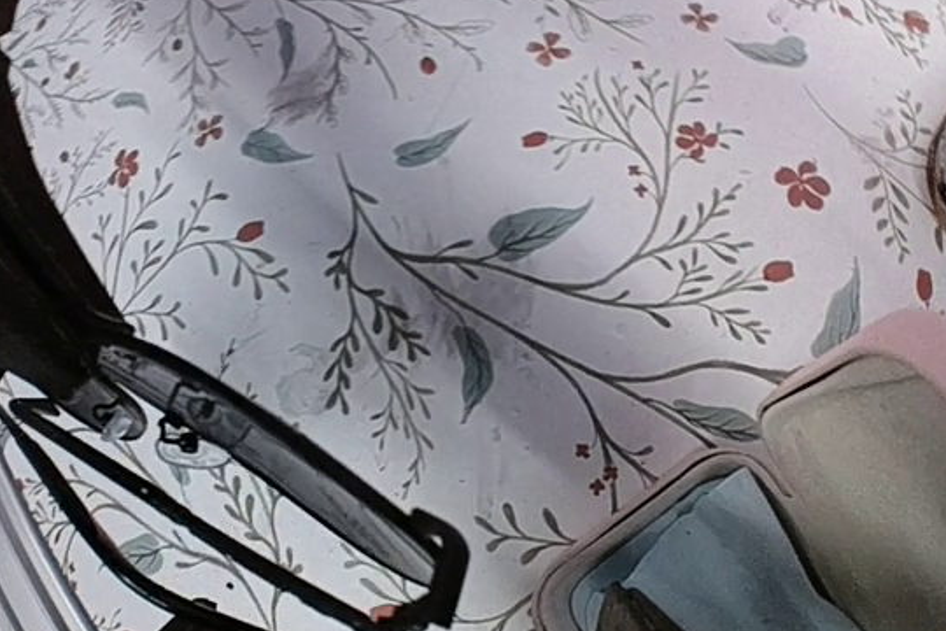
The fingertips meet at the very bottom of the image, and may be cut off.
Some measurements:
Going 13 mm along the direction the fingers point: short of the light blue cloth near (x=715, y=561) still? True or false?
True
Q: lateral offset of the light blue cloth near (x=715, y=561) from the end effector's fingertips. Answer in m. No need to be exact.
right by 0.07
